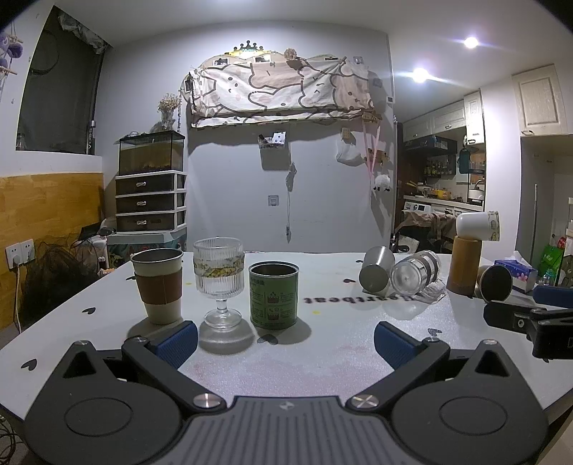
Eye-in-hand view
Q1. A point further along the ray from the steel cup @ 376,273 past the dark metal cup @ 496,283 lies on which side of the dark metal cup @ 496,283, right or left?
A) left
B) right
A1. B) right

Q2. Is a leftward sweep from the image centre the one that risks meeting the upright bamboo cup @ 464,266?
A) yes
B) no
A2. B) no

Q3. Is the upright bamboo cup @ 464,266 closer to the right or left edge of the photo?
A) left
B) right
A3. B) right

